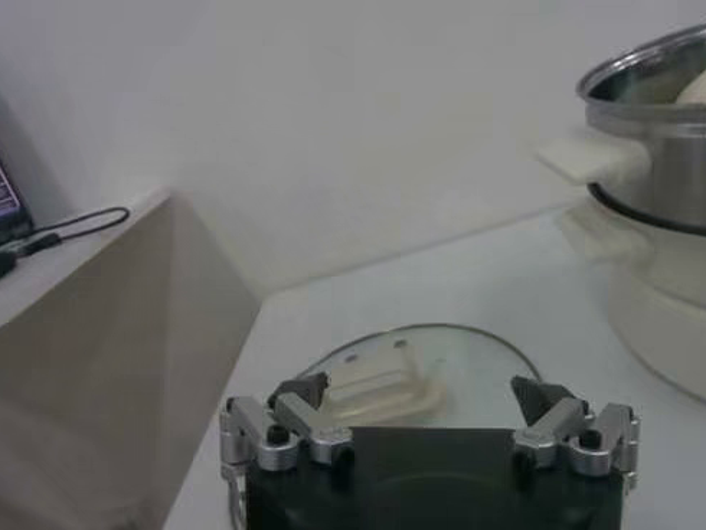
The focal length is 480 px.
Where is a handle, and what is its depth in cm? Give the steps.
Pixel: (591, 157)
Edge pixels: (541, 161), (646, 148)
Apparent span = sqrt((646 - 541)^2 + (161 - 148)^2) = 106 px
Actual span: about 6.6 cm
Depth = focal length * actual span / apparent span = 480 * 6.6 / 106 = 29.9 cm
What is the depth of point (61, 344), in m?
0.764
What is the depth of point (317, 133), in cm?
62.3
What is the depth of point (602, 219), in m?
0.340
